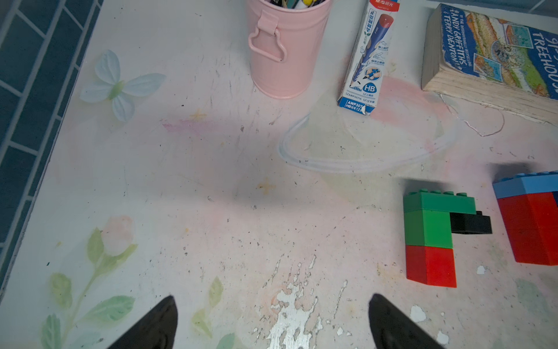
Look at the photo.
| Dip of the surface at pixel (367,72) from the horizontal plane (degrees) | 5 |
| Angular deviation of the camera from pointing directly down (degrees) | 17 |
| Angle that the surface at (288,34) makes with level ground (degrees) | 89 |
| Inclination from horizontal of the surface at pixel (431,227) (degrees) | 1 |
